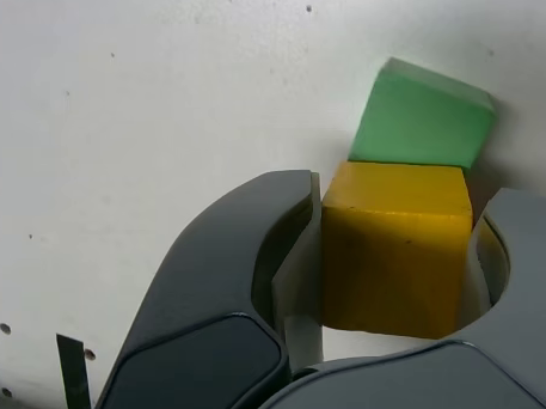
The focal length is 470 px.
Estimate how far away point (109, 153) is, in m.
0.236
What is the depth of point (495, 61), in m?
0.174
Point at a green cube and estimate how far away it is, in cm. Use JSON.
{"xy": [421, 118], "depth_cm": 15.1}
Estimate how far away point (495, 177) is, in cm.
19.3
